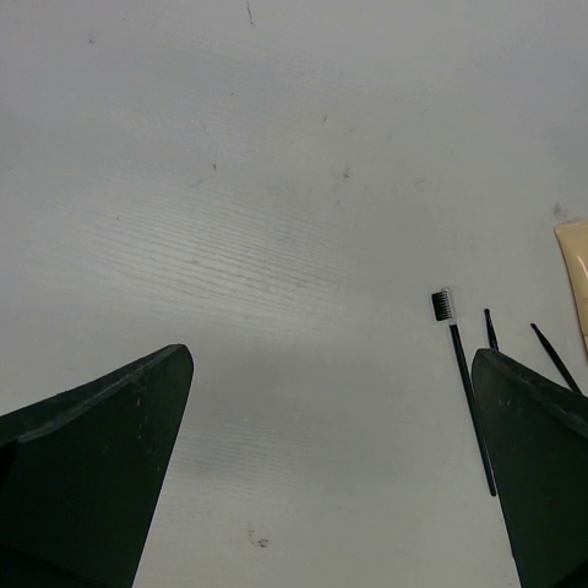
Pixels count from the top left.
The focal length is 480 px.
For a grab at the centre of this view, which way would the grab be too far relative to the beige tube, left or right? Answer: left
After mirroring the image left-to-right, is the beige tube on the left or right side? Answer: left
